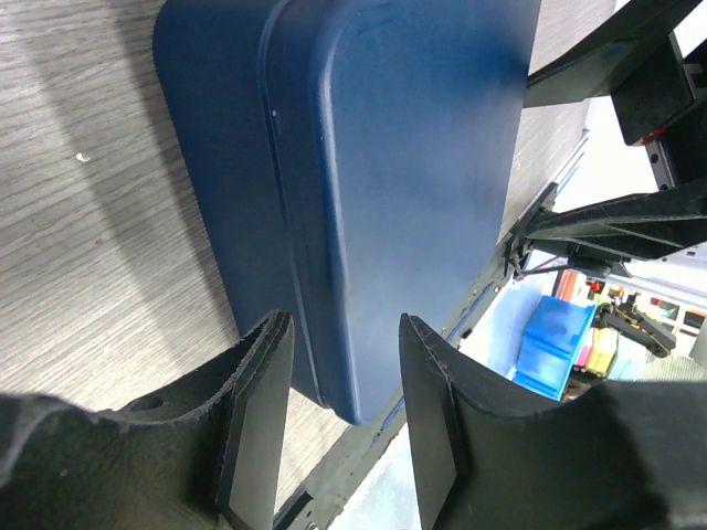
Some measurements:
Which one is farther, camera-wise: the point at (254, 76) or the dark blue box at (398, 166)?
The dark blue box at (398, 166) is farther.
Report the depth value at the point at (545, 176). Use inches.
About 26.0 in from the camera.
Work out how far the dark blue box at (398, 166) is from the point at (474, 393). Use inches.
Approximately 3.9 in.
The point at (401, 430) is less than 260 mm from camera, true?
No
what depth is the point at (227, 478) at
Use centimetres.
7.0 cm, roughly.
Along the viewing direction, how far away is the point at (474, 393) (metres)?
Approximately 0.078 m.
